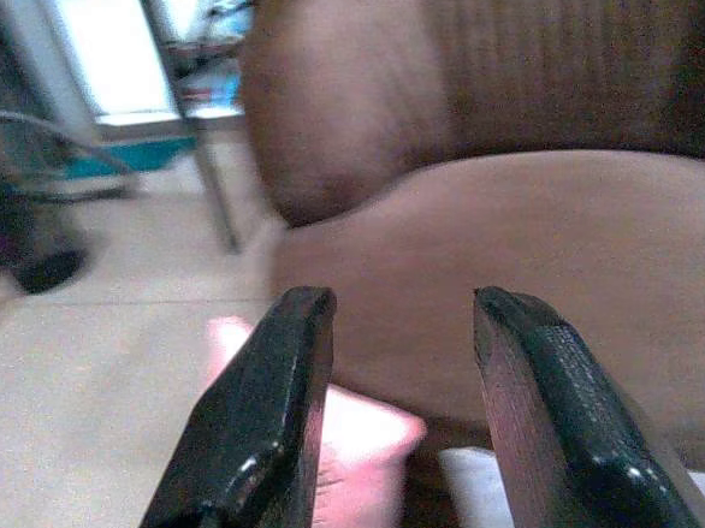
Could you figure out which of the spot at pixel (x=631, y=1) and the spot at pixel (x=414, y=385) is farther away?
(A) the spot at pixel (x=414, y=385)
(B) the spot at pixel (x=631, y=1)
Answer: (B) the spot at pixel (x=631, y=1)
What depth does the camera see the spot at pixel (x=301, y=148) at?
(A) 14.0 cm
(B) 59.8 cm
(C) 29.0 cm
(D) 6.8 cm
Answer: (B) 59.8 cm
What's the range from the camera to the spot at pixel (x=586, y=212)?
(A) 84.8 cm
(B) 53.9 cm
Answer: (B) 53.9 cm
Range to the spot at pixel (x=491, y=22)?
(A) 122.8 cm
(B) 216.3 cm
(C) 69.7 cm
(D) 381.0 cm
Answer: (C) 69.7 cm
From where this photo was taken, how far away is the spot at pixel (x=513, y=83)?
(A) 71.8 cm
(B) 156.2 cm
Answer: (A) 71.8 cm
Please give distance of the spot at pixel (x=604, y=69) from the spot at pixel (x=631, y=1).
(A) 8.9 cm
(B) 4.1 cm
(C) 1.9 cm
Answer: (A) 8.9 cm
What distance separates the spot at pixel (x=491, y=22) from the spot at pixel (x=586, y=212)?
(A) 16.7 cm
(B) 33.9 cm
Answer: (B) 33.9 cm
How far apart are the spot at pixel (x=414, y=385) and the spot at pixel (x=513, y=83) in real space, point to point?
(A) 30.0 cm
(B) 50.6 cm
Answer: (B) 50.6 cm
